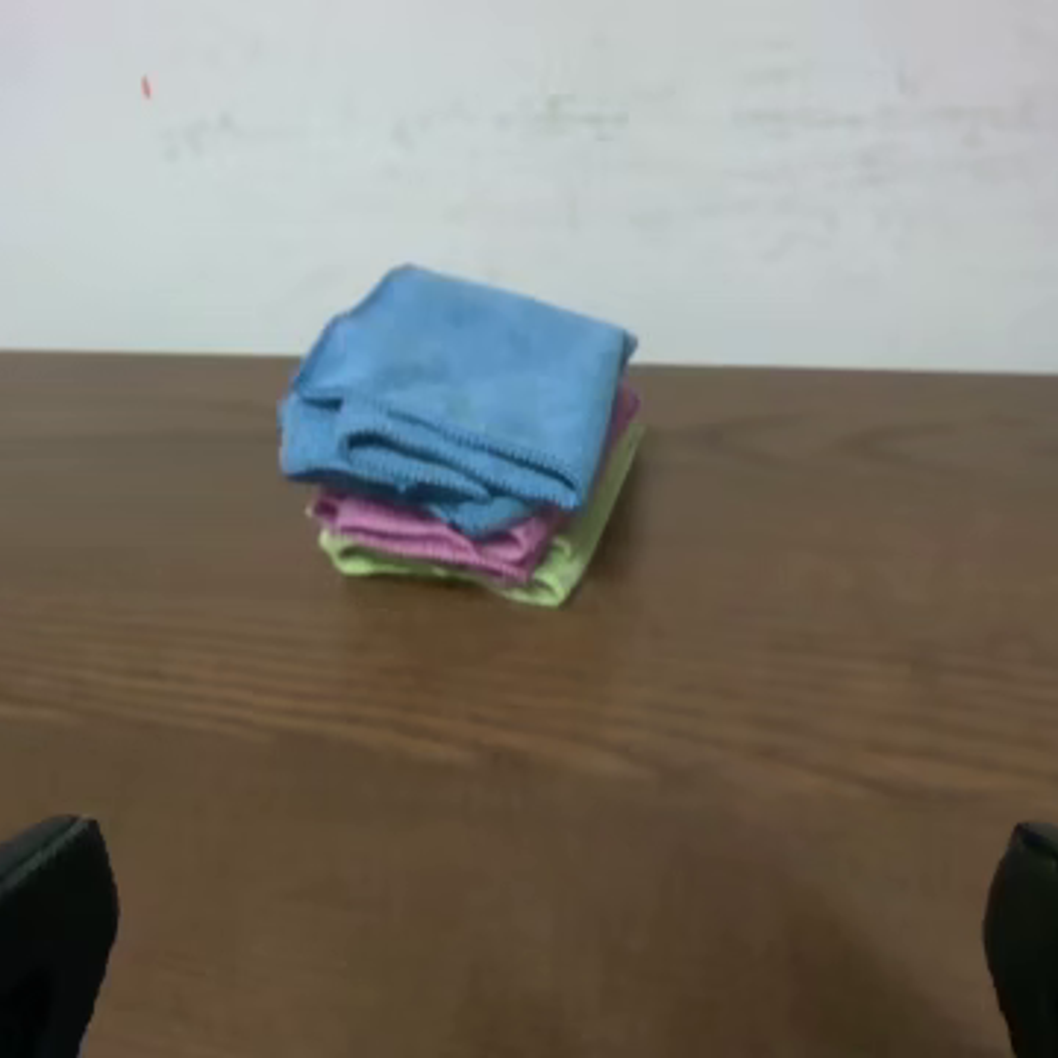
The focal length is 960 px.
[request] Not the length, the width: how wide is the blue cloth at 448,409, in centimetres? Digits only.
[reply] 12.7
